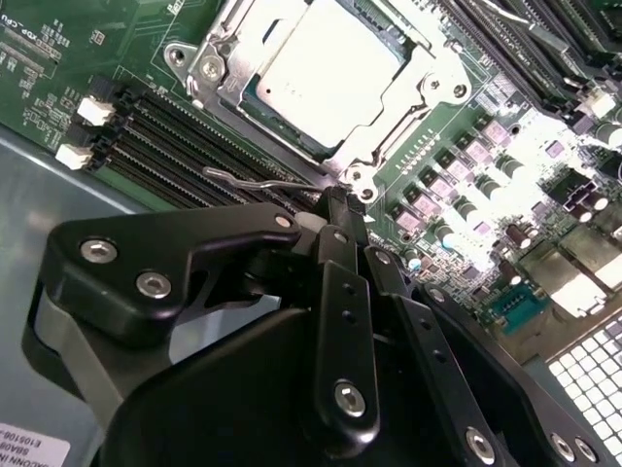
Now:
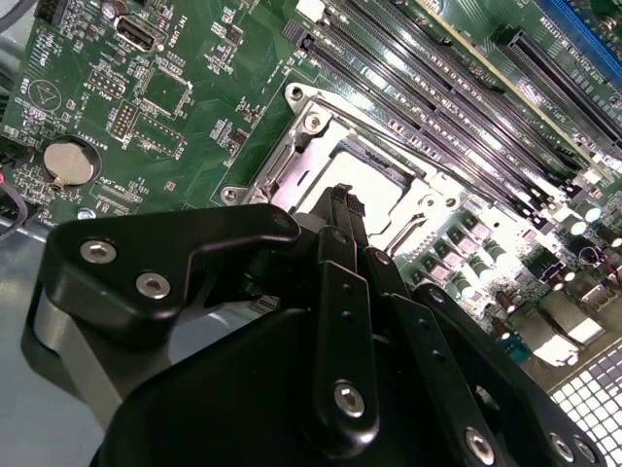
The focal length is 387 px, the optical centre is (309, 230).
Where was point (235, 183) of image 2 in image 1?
[183, 39]
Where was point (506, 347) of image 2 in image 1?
[515, 299]
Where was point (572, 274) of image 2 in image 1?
[605, 202]
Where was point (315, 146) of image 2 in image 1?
out of view
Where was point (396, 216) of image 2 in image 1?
[390, 101]
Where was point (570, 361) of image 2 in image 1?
[593, 311]
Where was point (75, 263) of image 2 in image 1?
on the gripper
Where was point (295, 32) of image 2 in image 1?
out of view
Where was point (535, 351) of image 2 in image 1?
[554, 295]
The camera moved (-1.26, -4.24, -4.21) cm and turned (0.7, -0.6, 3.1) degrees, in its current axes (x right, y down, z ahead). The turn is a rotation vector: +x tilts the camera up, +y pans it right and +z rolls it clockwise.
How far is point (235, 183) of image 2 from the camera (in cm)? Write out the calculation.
Same point in image 1: (183, 39)
Lens distortion: small
With the camera's turn undone = (183, 39) rotated by (-0.7, 0.6, -3.1) degrees = (178, 52)
Parallax in y = 52 − 183 = -131 px
Pixels from centre = 52 − 230 = -178 px
Depth = (focal length × move down − pixels from centre × move ahead) ÷ parallax = (387 × (-4.24) − (-178) × (-4.21)) ÷ (-131) = (-1640.88 − 749.38) ÷ (-131) = -2390.26 ÷ (-131) = 18.2 cm
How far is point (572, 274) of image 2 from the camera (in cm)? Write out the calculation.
Same point in image 1: (605, 202)
Lens distortion: small
With the camera's turn undone = (605, 202) rotated by (-0.7, 0.6, -3.1) degrees = (609, 190)
Parallax in y = 190 − 274 = -84 px
Pixels from centre = 190 − 230 = -40 px
Depth = (focal length × move down − pixels from centre × move ahead) ÷ parallax = (387 × (-4.24) − (-40) × (-4.21)) ÷ (-84) = (-1640.88 − 168.4) ÷ (-84) = -1809.28 ÷ (-84) = 21.5 cm
